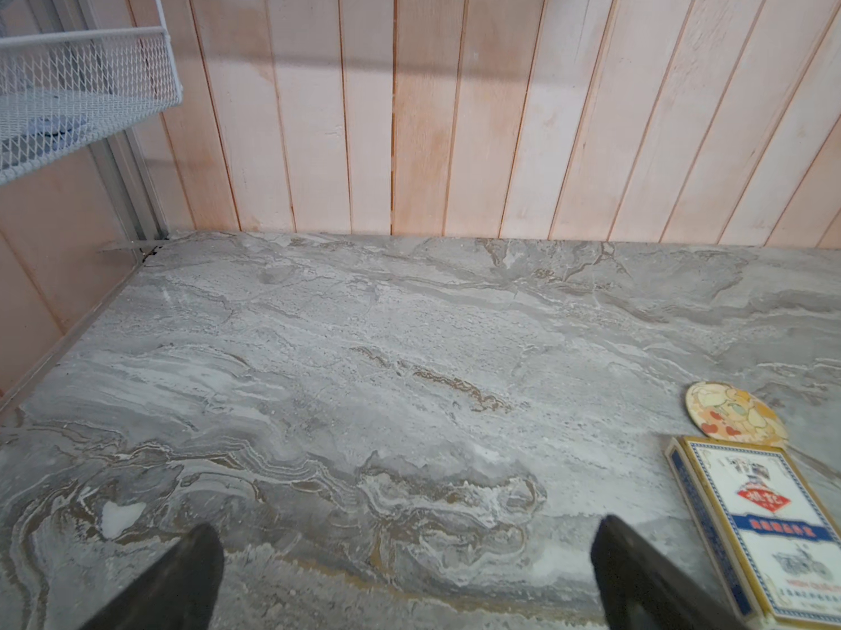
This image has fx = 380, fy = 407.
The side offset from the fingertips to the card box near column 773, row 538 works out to 18.0 cm to the right.
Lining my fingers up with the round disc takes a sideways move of 22.6 cm to the right.
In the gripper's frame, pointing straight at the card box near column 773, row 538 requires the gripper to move down.
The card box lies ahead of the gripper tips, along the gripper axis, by 5.7 cm.
